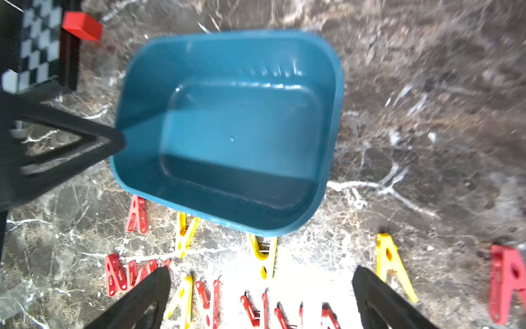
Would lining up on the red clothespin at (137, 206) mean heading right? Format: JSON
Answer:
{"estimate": false}
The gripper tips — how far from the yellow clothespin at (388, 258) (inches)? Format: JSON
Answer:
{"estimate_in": 5.8}
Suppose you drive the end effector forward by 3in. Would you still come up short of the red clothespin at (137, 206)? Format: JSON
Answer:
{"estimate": true}
